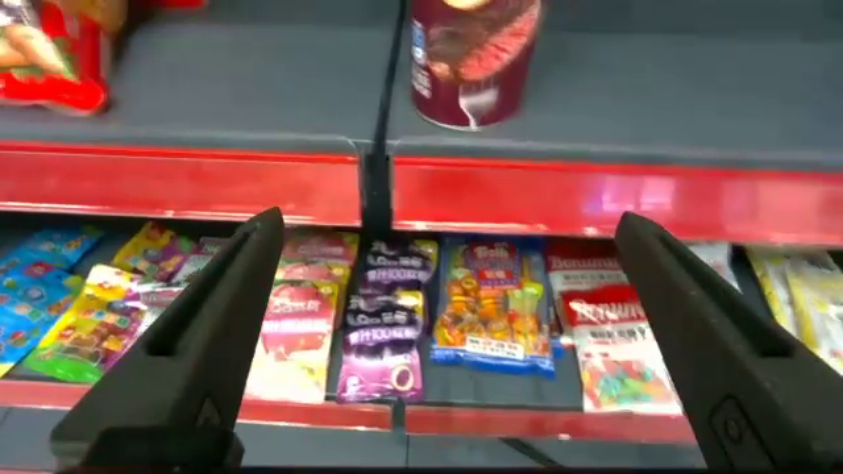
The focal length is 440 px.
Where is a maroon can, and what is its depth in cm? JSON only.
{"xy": [472, 40], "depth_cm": 20.5}
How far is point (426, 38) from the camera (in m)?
0.214
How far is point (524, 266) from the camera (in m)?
0.647
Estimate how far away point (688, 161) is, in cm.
23.0
